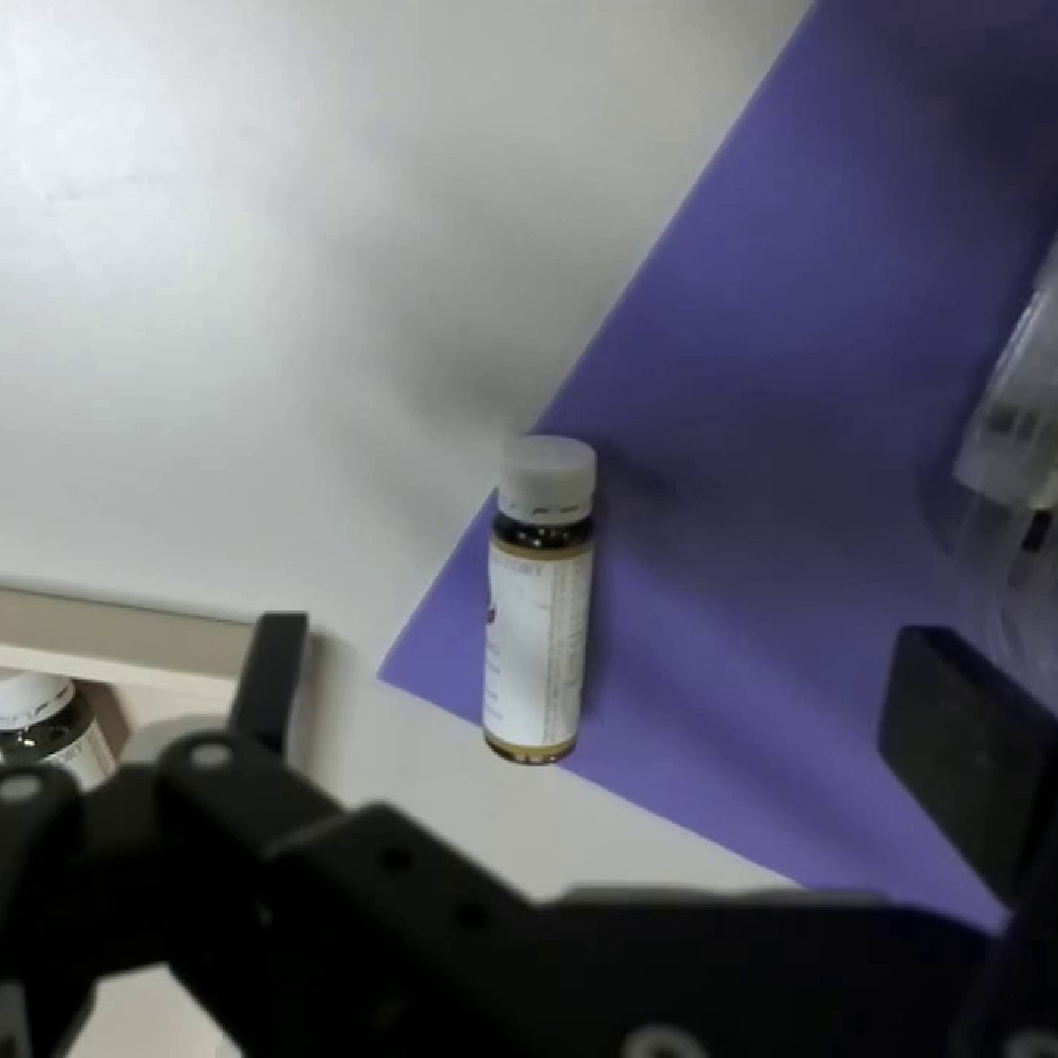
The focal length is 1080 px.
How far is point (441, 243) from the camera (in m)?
0.234
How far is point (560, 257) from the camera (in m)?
0.236
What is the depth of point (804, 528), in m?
0.263
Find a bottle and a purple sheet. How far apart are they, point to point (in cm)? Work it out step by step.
Bottle: pixel (537, 545), depth ≈ 23.9 cm
Purple sheet: pixel (779, 376), depth ≈ 24.7 cm
Offset in the image plane ≈ 6.8 cm
Depth offset = 24.7 - 23.9 = 0.8 cm
Distance = √(offset in the image plane² + depth offset²) = √(6.8² + 0.8²) = 6.8 cm
